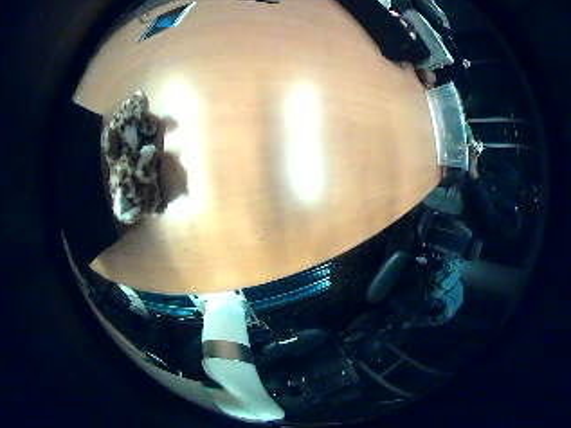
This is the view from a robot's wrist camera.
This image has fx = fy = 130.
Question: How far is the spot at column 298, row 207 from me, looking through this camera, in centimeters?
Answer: 24 centimeters

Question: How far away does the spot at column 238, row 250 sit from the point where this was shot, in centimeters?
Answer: 23 centimeters

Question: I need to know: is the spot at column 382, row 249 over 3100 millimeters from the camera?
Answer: no

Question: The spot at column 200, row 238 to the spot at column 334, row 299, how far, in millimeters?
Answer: 1870 millimeters

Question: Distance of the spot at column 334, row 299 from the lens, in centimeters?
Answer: 156 centimeters

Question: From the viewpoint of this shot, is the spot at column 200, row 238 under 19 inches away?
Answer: yes

